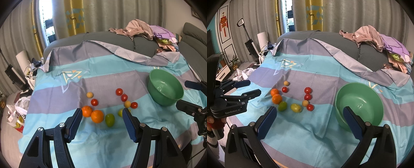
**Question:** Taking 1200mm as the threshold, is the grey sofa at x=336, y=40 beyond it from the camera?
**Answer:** no

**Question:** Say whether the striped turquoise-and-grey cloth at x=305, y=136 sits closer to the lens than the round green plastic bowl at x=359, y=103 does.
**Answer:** yes

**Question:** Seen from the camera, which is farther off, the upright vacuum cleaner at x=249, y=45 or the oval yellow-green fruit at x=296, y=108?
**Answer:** the upright vacuum cleaner

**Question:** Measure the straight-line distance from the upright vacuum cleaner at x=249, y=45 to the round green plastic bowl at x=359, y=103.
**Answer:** around 1607mm

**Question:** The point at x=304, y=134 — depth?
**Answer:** around 209mm

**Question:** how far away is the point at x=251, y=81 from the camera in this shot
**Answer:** around 432mm

